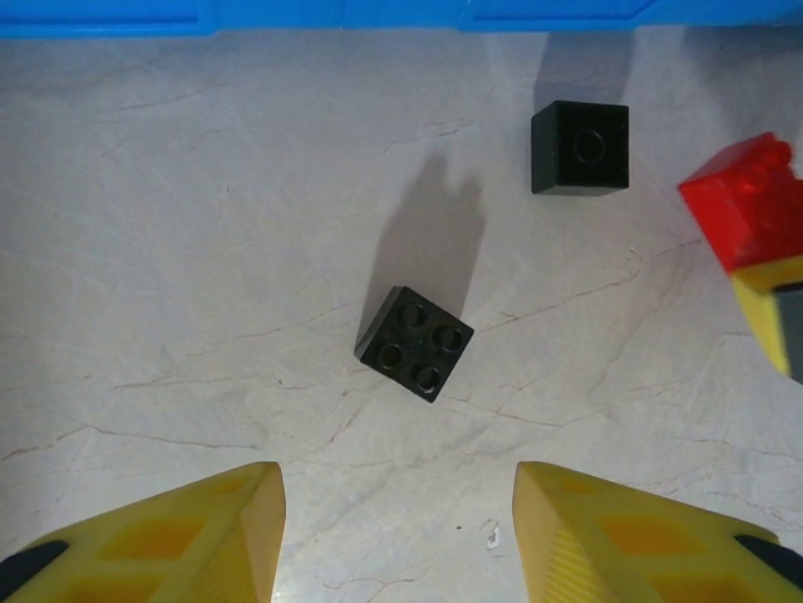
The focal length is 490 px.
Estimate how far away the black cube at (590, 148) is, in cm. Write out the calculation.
Physical size: about 3.6 cm
Endpoints: (532, 148), (627, 148)
Size in pixels = 627 - 532 = 95 px
Depth = focal length * physical size / size in pixels = 490 * 3.6 / 95 = 18.6 cm
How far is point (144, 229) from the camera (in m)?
0.175
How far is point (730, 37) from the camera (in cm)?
22.3
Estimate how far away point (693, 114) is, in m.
0.220
